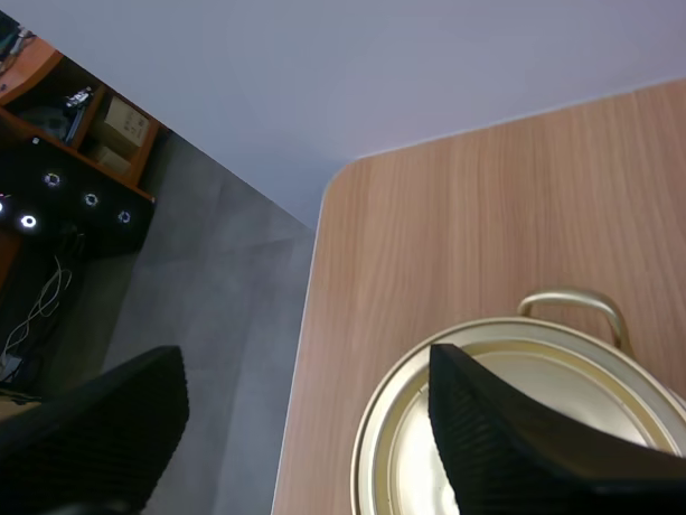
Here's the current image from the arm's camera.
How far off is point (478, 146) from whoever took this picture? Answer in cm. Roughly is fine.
39 cm

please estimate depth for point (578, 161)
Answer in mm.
337 mm

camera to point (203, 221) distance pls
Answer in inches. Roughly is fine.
72 in

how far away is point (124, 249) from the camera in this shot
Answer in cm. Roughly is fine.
202 cm

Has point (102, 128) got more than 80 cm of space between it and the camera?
yes

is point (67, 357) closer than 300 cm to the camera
yes

